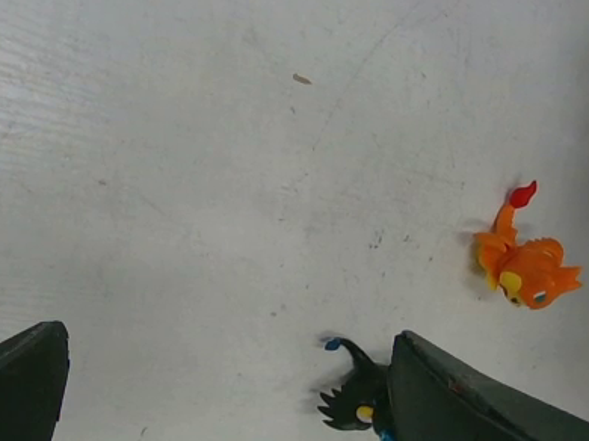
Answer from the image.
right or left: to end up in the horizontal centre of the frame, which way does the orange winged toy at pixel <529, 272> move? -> left
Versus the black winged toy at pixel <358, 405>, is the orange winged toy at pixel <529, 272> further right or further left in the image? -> right
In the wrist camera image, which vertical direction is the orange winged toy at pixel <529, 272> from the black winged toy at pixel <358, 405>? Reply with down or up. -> up
